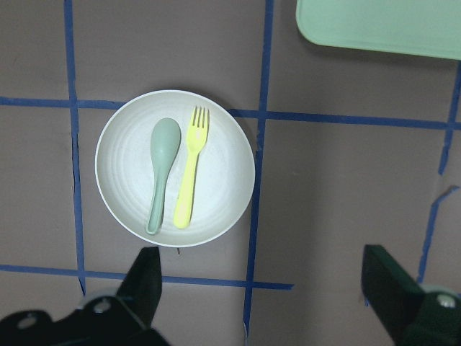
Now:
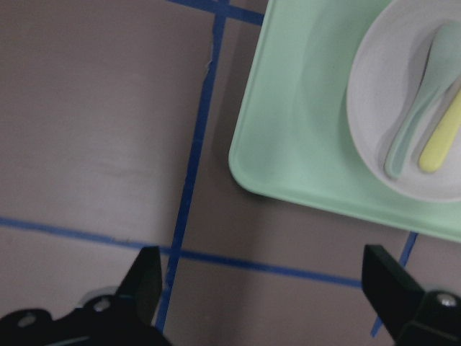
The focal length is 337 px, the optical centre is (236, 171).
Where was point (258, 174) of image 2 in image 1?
[322, 33]
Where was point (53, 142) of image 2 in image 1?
[162, 34]
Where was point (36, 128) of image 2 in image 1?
[148, 25]
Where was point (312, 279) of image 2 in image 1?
[380, 123]
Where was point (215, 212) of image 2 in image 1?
[291, 73]
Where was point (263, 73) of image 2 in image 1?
out of view
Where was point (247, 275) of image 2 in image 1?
[324, 127]
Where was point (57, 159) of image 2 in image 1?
[166, 48]
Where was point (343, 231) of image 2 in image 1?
[400, 75]
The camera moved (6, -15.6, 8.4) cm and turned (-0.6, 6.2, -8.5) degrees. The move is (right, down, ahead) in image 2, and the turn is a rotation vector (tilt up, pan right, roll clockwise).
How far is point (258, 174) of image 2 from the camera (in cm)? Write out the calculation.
Match in image 1: (322, 33)
Lens distortion: small
With the camera's turn undone = (322, 33) rotated by (0.6, -6.2, 8.5) degrees = (304, 44)
Disparity in y = 44 - 174 = -130 px
Pixels from centre = 44 - 171 = -127 px
Depth = (focal length · move down - pixels from centre · move ahead) / disparity = (337 · (-15.6) - (-127) · 8.4) / (-130) = (-5257.2 - (-1066.8)) / (-130) = -4190.4 / (-130) = 32.2 cm
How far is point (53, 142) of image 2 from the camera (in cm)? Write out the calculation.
Match in image 1: (162, 34)
Lens distortion: small
With the camera's turn undone = (162, 34) rotated by (0.6, -6.2, 8.5) degrees = (145, 14)
Disparity in y = 14 - 142 = -128 px
Pixels from centre = 14 - 171 = -157 px
Depth = (focal length · move down - pixels from centre · move ahead) / disparity = (337 · (-15.6) - (-157) · 8.4) / (-128) = (-5257.2 - (-1318.8)) / (-128) = -3938.4 / (-128) = 30.8 cm
